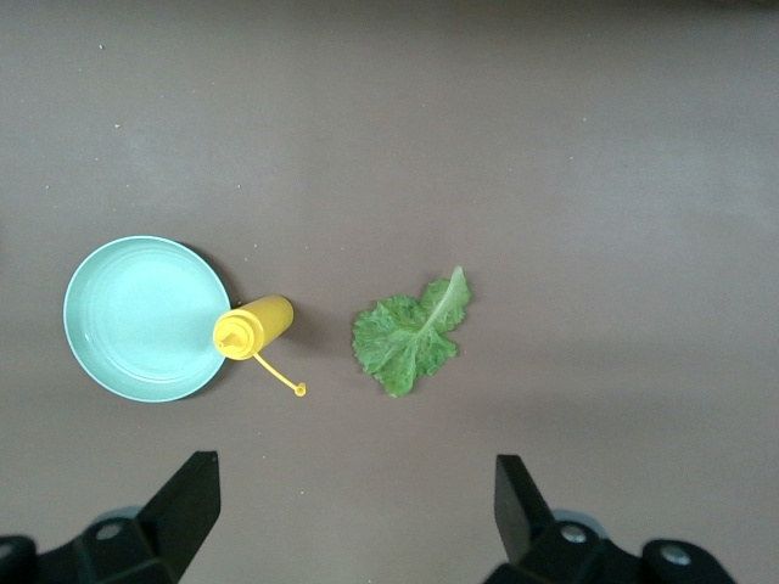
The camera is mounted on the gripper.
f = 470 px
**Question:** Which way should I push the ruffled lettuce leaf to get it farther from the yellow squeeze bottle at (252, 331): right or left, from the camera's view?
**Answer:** right

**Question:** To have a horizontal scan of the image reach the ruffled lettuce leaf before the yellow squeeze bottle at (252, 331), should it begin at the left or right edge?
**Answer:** right

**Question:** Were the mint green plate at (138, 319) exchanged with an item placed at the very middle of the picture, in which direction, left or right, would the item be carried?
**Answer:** left

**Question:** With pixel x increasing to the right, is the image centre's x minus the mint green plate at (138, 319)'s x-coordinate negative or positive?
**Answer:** positive

